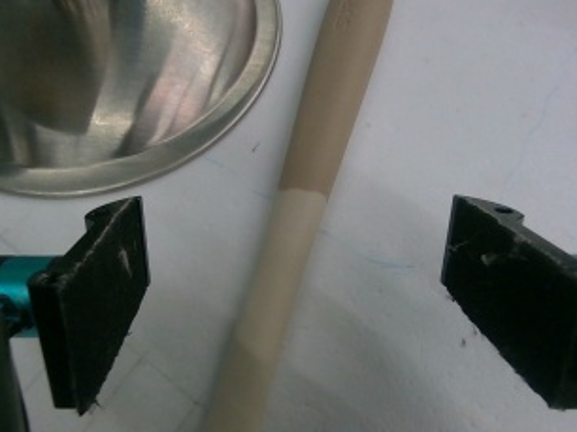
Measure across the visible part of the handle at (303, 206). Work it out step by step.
Real span: about 1.4 cm
Edges: (276, 198), (323, 213)
Span in pixels = sqrt((323 - 276)^2 + (213 - 198)^2) = 49 px
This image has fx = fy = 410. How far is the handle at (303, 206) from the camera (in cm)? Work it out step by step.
Depth = focal length * real span / span in pixels = 410 * 1.4 / 49 = 11.7 cm
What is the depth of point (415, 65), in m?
0.153
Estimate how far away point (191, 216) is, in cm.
12.8
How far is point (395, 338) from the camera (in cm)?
11.4
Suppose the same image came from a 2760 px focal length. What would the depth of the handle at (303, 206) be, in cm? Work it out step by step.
Depth = focal length * real span / span in pixels = 2760 * 1.4 / 49 = 78.9 cm
